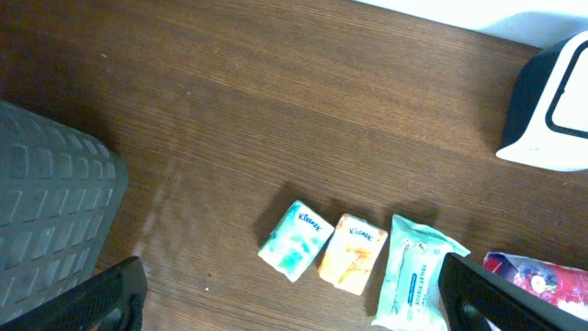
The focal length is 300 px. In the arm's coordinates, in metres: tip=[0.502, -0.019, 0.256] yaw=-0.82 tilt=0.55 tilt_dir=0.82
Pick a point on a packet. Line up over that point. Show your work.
Packet: at (300, 233)
Where the gripper would land: (303, 217)
Offset right in the image ~ -0.003 m
Offset up in the image ~ -0.018 m
Image right, in the arm's axes = (cos(yaw), sin(yaw)) = (cos(-0.82), sin(-0.82)) = (0.682, -0.731)
Image up, in the arm's axes = (-sin(yaw), cos(yaw)) = (0.731, 0.682)
Move = offset right * image right + offset up * image up = -0.003 * (0.682, -0.731) + (-0.018) * (0.731, 0.682) = (-0.015, -0.010) m
New position = tip + move = (0.502, -0.019) + (-0.015, -0.010) = (0.487, -0.029) m
Length of the move = sqrt((-0.015)**2 + (-0.010)**2) = 0.018 m
Lined up before moving (within 0.02 m)? 0.018 < 0.02, so yes
